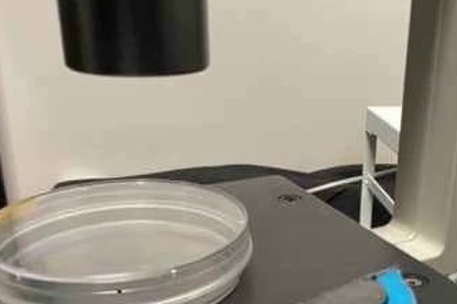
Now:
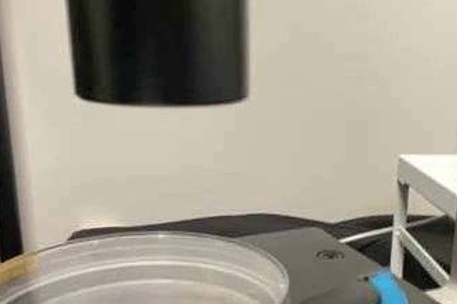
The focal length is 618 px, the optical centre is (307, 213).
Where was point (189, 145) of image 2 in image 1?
[166, 99]
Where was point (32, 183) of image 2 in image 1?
[14, 139]
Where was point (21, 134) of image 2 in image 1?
[1, 90]
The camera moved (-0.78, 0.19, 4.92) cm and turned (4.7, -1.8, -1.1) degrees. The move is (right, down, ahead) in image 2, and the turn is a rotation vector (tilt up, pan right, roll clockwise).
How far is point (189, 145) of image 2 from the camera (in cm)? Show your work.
In image 1: (166, 99)
Lens distortion: small
With the camera's turn undone = (166, 99) rotated by (-4.7, 1.8, 1.1) degrees = (190, 149)
Disparity in y = 149 - 145 = 4 px, too small to triangulate
Estimated depth ≈ 100.1 cm
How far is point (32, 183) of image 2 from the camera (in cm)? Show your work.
In image 1: (14, 139)
Lens distortion: small
With the camera's turn undone = (14, 139) rotated by (-4.7, 1.8, 1.1) degrees = (40, 185)
Disparity in x = 40 - 32 = 8 px, too small to triangulate
Estimated depth ≈ 97.7 cm
